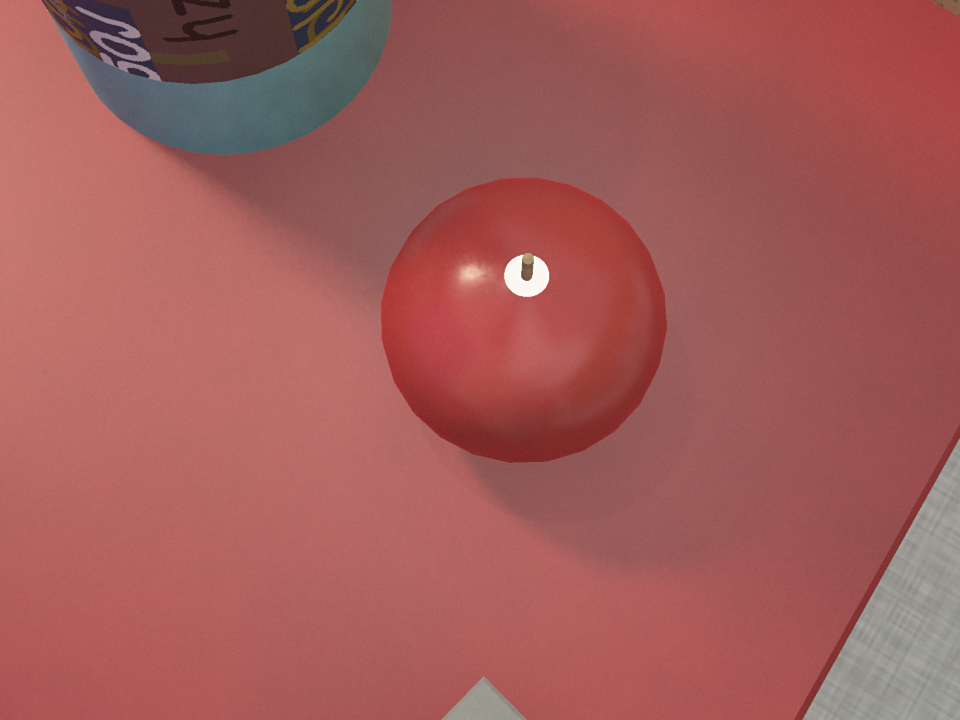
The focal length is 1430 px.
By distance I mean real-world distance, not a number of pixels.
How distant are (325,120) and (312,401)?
7.7cm

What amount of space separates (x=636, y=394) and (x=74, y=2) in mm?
152

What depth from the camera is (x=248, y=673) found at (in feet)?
1.119

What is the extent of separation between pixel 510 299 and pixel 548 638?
8.9 cm

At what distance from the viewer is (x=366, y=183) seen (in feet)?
1.239

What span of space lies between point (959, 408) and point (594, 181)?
0.109 metres

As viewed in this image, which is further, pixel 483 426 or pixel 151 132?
pixel 151 132

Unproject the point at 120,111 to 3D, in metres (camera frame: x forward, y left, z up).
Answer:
(0.375, 0.094, 0.065)

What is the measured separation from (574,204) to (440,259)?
33 mm

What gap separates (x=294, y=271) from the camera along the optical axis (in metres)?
0.371

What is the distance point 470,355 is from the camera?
0.305 m

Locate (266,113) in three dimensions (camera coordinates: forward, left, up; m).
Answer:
(0.362, 0.054, 0.062)

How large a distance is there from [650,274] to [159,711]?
15.4 cm

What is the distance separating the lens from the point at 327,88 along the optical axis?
1.206 feet

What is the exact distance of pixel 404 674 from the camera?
0.341 m

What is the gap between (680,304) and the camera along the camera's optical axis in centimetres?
36.8

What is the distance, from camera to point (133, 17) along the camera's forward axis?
1.029ft

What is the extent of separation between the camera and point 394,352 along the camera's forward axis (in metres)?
0.321

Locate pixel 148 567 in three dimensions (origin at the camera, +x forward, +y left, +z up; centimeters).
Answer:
(34.9, 8.1, -5.1)

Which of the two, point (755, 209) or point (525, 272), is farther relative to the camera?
point (755, 209)
